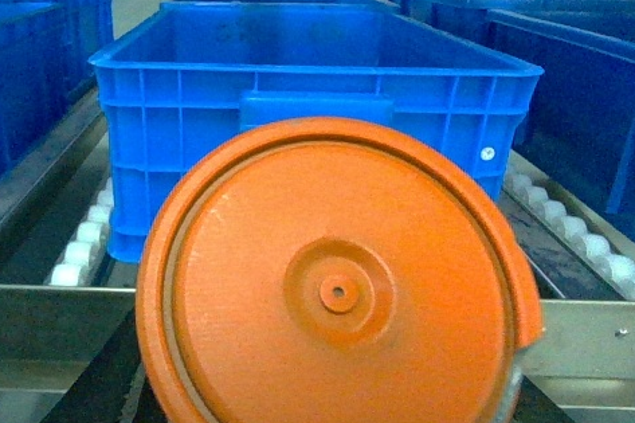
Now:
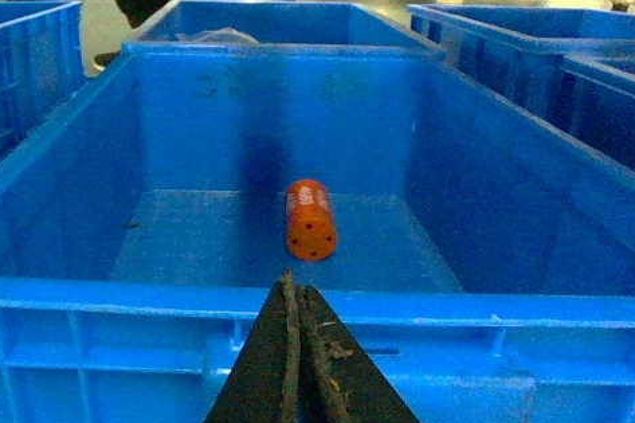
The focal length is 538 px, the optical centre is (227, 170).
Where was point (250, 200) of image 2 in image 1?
hidden
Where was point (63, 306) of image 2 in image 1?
[176, 67]
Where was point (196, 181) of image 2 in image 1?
hidden
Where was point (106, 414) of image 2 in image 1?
[190, 139]
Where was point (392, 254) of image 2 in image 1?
hidden
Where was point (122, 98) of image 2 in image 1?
[165, 36]
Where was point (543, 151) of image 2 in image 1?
[444, 48]
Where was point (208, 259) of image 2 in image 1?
hidden
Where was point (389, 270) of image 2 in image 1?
hidden
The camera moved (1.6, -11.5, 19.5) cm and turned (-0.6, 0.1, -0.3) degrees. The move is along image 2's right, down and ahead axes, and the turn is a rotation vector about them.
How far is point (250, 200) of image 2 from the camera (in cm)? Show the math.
Same point in image 1: hidden, so can't triangulate
Estimated depth ≈ 57.7 cm
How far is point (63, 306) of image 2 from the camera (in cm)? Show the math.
Same point in image 1: (176, 67)
Lens distortion: small
With the camera's turn undone = (176, 67) rotated by (0.6, -0.1, 0.3) degrees = (176, 61)
Disparity in y = 61 - 306 = -245 px
Pixels from centre = 61 - 170 = -109 px
Depth = (focal length × move down - pixels from centre × move ahead) / disparity = (538 × (-11.5) - (-109) × 19.5) / (-245) = (-6187 - (-2125.5)) / (-245) = -4061.5 / (-245) = 16.6 cm
